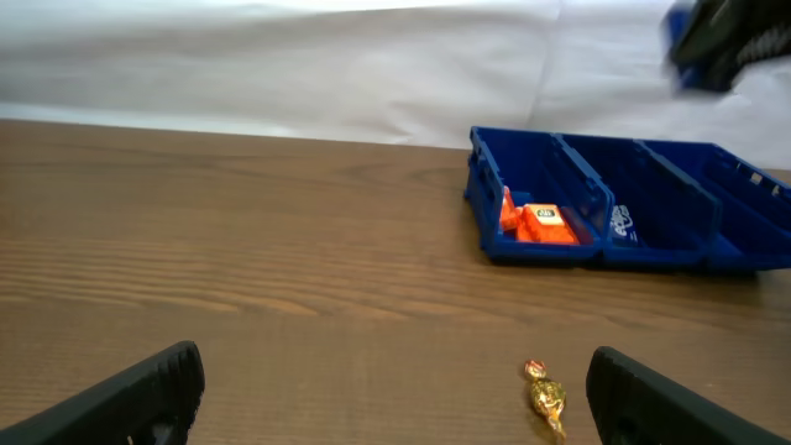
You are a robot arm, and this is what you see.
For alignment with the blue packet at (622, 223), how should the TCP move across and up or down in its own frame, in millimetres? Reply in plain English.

The alignment correction needed for the blue packet at (622, 223) in the end effector's frame is 229 mm right and 114 mm down.

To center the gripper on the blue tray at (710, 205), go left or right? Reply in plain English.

Measured against the claw, the blue tray at (710, 205) lies right.

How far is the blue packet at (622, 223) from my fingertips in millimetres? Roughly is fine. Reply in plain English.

The blue packet at (622, 223) is located 412 mm from the end effector's fingertips.

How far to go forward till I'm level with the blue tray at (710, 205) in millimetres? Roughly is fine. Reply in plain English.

In the pointing direction, the distance still to close between the jaws and the blue tray at (710, 205) is 273 mm.

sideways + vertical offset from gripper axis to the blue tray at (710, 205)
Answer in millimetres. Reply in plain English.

To center the blue tray at (710, 205) on the tool axis, the gripper moves 272 mm right and 70 mm down.

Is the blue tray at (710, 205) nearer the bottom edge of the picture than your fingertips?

No.

